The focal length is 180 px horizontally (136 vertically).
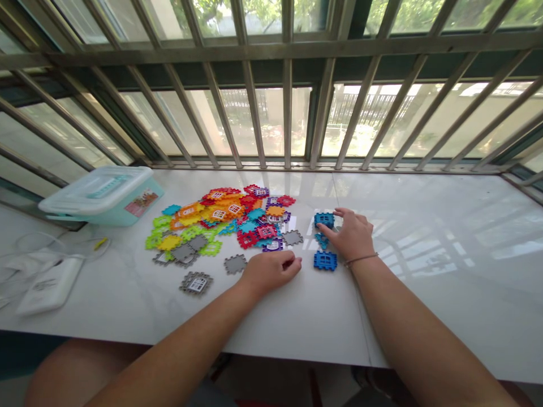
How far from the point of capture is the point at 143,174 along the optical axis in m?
0.551

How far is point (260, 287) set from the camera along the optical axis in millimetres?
325

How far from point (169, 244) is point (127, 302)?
0.552ft

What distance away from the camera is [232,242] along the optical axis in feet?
1.550

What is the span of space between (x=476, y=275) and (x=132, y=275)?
1333mm

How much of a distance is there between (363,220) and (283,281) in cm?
25.9

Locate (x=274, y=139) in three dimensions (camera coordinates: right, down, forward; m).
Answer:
(0.092, -1.946, 4.116)

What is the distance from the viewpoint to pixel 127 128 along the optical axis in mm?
679

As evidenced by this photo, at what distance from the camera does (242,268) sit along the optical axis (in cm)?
41.7

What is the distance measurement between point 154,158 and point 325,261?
0.848 meters

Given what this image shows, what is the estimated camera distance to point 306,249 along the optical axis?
44.1 cm

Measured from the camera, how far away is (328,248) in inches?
16.92

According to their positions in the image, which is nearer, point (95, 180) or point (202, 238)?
point (202, 238)

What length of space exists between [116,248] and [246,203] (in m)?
0.386

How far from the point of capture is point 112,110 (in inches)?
24.95

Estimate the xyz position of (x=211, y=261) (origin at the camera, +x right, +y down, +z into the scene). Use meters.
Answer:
(-0.147, 0.190, 0.439)

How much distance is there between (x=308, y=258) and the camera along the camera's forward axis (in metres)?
0.419

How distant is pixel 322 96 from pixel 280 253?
0.536m

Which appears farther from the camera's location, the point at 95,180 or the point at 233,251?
the point at 95,180

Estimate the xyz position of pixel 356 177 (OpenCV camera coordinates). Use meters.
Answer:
(0.360, -0.145, 0.719)
